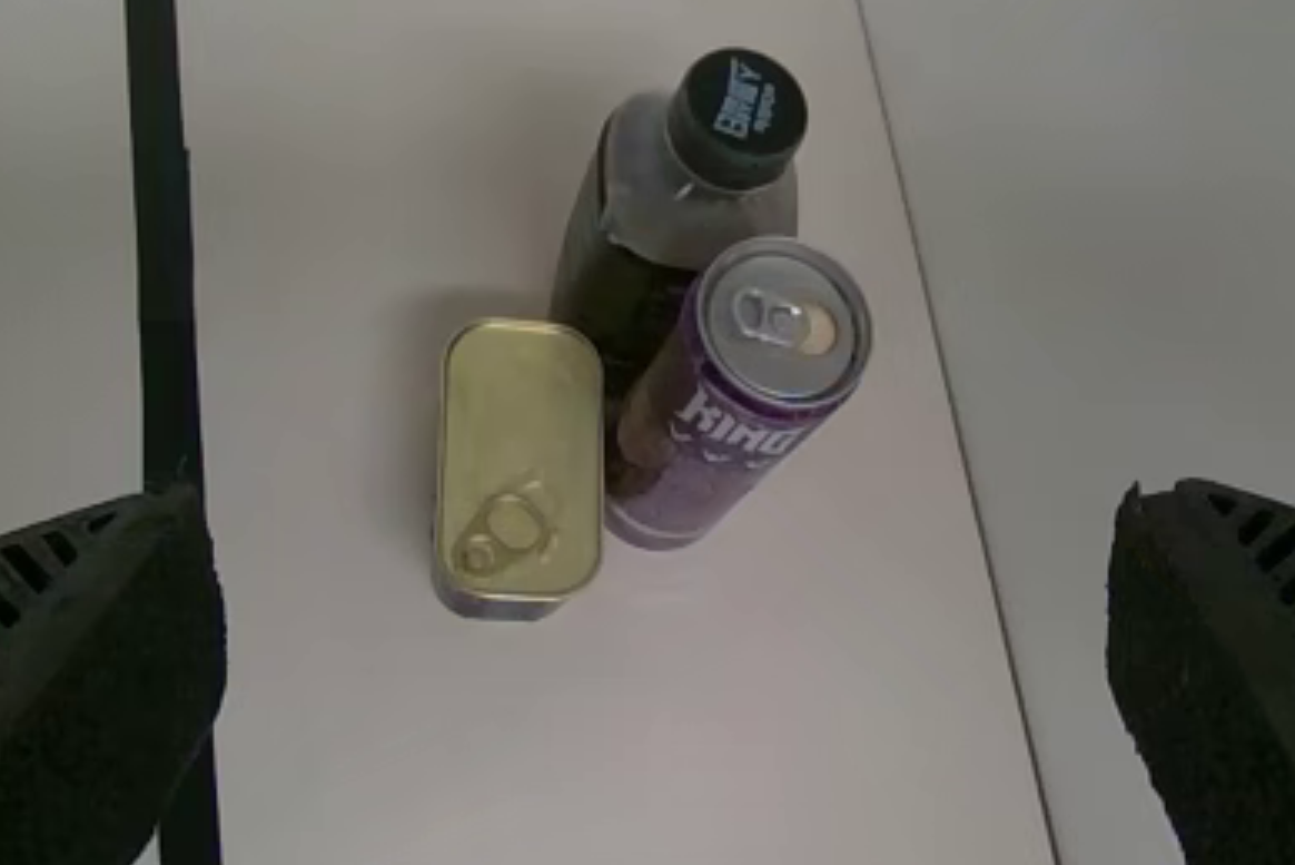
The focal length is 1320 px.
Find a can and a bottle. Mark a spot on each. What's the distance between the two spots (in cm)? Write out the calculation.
Can: pixel (762, 359), depth ≈ 37.5 cm
Bottle: pixel (685, 182), depth ≈ 40.2 cm
Offset across the image ≈ 6.0 cm
Depth offset = 40.2 - 37.5 = 2.7 cm
Straight-line distance = sqrt(offset across the image^2 + depth offset^2) = sqrt(6.0^2 + 2.7^2) = 6.6 cm
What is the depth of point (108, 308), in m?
0.47
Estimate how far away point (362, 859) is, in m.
0.43
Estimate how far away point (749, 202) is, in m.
0.41
